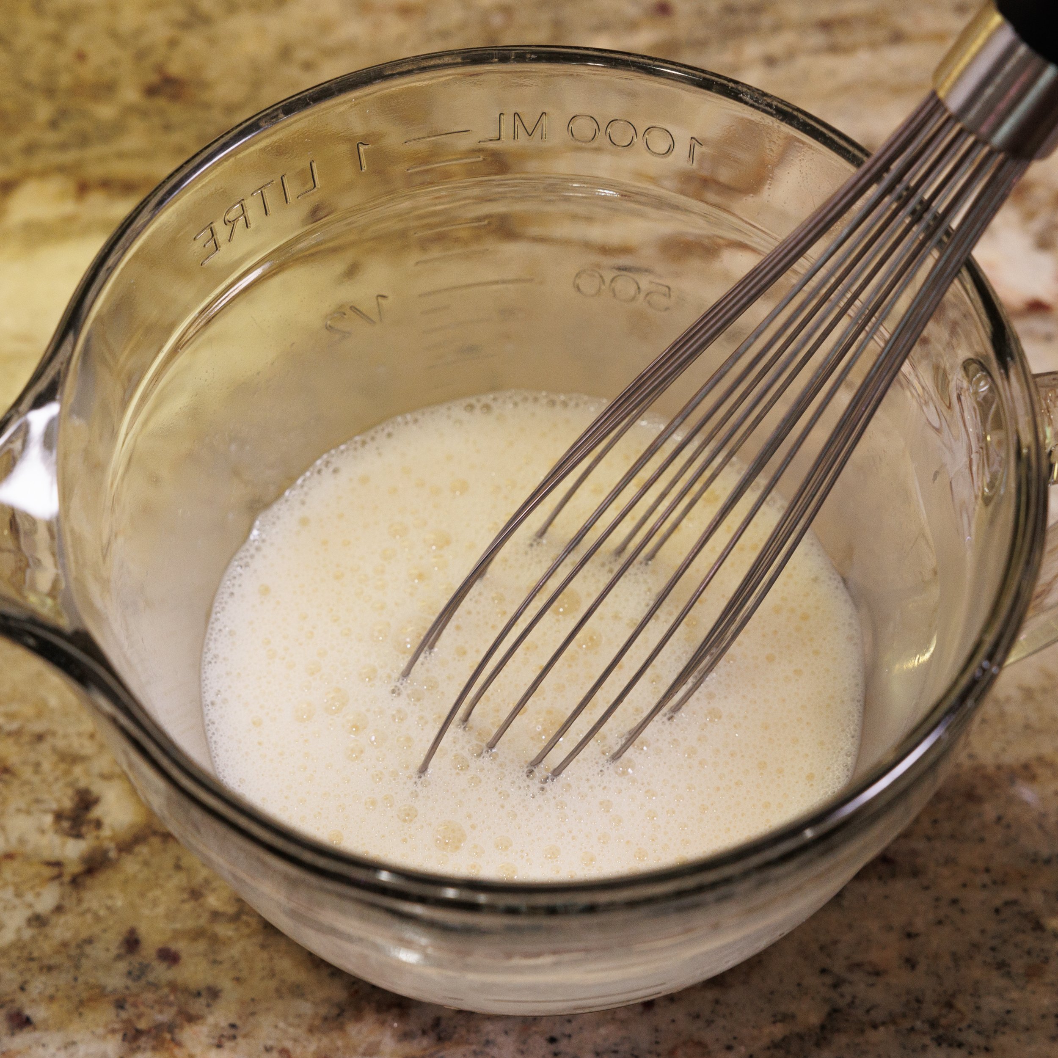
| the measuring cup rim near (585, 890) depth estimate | 12 in |
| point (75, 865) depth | 16 in |
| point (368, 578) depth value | 16 in |
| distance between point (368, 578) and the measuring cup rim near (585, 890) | 5 in |
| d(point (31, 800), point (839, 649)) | 7 in |
